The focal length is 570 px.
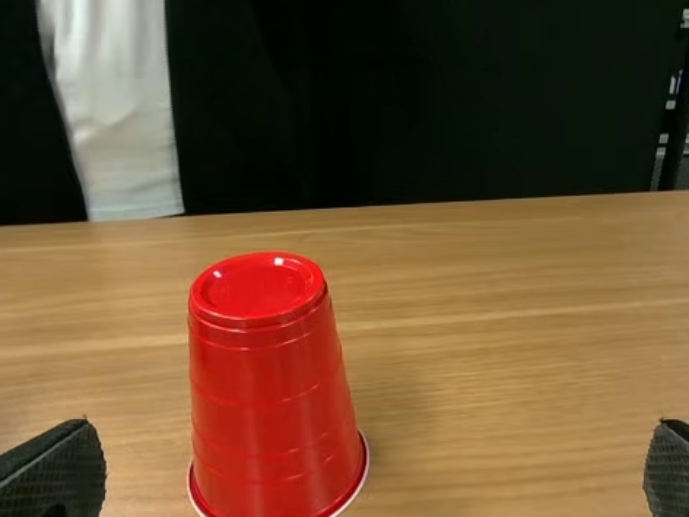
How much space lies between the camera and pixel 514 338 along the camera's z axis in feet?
1.33

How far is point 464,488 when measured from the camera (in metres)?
0.29

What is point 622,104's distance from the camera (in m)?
0.85

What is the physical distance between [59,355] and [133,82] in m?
0.31

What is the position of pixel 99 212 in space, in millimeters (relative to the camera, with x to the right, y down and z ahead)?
(-277, -53, 655)

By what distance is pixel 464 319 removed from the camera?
430 millimetres

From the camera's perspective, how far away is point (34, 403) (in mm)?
369

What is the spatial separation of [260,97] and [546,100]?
446 millimetres

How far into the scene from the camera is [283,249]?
1.802 feet

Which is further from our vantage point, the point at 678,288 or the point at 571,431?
the point at 678,288

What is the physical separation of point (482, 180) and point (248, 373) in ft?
2.26

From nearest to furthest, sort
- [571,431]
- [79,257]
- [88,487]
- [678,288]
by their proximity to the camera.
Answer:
[88,487] → [571,431] → [678,288] → [79,257]

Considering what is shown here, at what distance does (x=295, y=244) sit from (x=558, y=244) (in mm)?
254

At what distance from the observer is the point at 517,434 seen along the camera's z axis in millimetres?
324

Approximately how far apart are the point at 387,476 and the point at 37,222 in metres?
0.54

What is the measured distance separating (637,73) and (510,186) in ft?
0.83

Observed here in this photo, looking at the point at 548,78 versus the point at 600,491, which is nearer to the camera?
the point at 600,491

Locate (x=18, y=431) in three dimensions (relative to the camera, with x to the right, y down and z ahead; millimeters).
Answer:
(-195, 103, 348)

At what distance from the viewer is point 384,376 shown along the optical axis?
1.233 feet

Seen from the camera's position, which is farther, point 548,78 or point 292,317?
point 548,78

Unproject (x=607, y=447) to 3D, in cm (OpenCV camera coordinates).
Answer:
(14.8, 10.6, 31.1)

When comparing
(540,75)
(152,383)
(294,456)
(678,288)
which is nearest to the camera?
(294,456)

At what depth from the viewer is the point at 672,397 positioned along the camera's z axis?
1.125 feet
